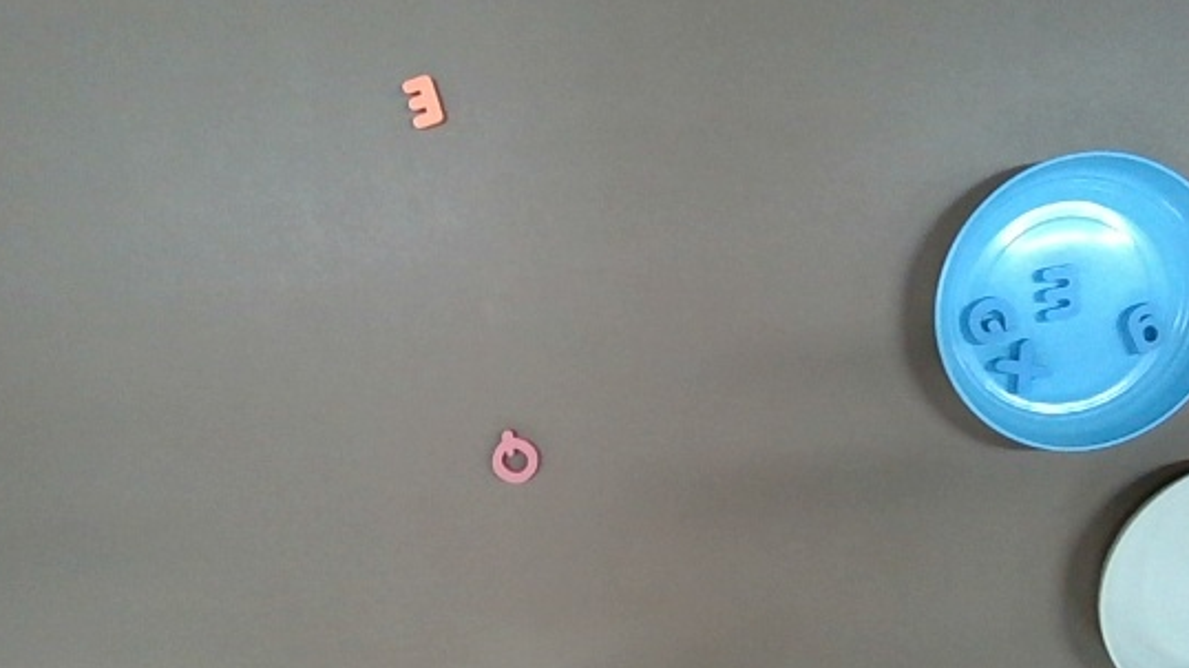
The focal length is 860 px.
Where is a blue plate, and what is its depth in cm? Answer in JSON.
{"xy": [1086, 297], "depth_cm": 58.8}
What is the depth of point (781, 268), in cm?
59.4
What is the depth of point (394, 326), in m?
0.606
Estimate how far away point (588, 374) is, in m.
0.610
